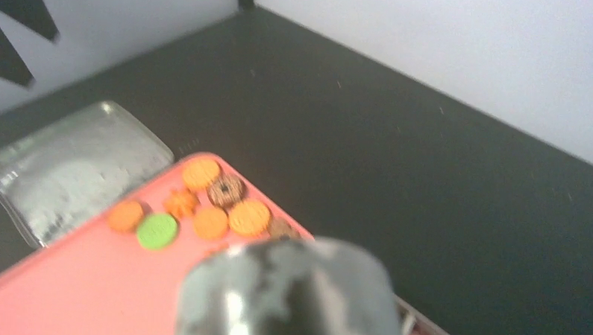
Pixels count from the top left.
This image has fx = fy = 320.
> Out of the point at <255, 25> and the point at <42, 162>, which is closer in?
the point at <42, 162>
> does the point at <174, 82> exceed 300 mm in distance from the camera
yes
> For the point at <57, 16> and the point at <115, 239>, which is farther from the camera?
the point at <57, 16>
